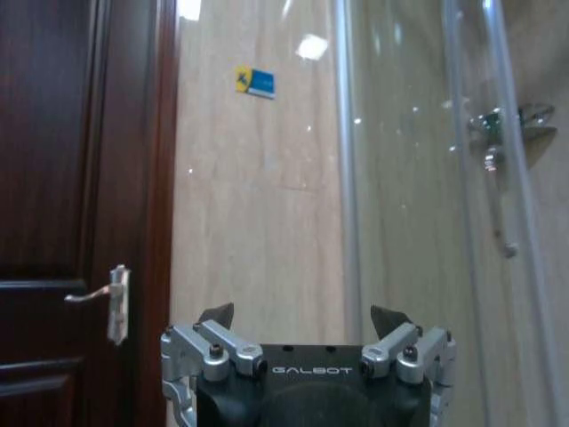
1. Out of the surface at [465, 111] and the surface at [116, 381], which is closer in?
The surface at [465, 111].
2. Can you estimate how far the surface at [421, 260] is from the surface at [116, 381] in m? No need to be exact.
0.77m.
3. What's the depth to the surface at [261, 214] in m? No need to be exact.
0.81m.
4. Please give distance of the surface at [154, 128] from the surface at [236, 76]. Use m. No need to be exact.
0.26m.
